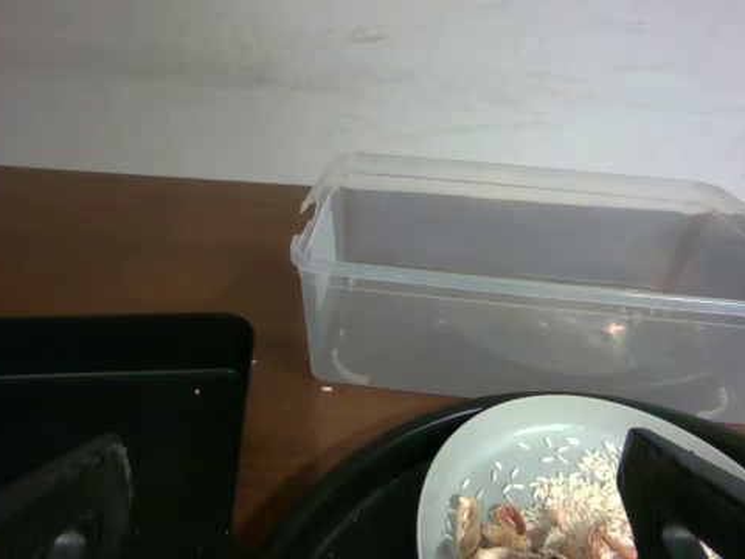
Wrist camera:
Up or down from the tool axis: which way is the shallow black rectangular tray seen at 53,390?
Down.

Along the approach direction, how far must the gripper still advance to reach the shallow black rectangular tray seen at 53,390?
7.1 in.

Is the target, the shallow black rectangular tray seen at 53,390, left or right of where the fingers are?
Left.

